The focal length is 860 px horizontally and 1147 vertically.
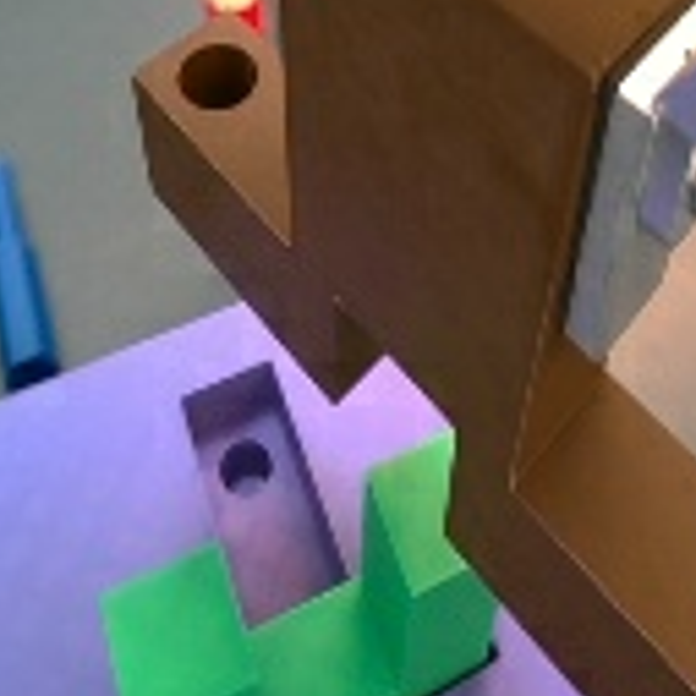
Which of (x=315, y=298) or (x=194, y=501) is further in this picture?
(x=194, y=501)

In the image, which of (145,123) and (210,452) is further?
(210,452)

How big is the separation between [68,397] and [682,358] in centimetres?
26.0

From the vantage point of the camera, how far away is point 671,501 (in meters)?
0.163

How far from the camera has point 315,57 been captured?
0.498 ft

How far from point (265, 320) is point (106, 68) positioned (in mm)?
297

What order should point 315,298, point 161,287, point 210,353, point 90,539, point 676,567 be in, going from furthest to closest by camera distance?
1. point 161,287
2. point 210,353
3. point 90,539
4. point 315,298
5. point 676,567

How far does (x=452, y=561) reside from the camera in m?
0.218

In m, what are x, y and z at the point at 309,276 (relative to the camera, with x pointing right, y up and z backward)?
(-0.008, 0.012, -0.191)

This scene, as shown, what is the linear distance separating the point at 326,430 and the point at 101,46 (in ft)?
0.870

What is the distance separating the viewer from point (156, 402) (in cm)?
30.5

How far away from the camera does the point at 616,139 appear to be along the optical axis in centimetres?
11.0

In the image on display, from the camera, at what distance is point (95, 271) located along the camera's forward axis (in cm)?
40.5

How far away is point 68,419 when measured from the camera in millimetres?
301

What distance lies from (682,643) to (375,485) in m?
0.096

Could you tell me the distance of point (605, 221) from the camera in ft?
0.391

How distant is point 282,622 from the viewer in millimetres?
257

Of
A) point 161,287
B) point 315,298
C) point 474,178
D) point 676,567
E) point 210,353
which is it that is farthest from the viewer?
point 161,287

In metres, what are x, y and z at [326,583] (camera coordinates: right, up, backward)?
(-0.007, -0.060, -0.295)

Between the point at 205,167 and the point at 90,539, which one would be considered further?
the point at 90,539

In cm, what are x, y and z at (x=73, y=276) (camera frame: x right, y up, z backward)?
(-12.6, 2.5, -40.2)

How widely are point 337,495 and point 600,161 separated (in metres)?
0.186

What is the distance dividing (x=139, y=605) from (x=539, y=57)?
0.478 feet
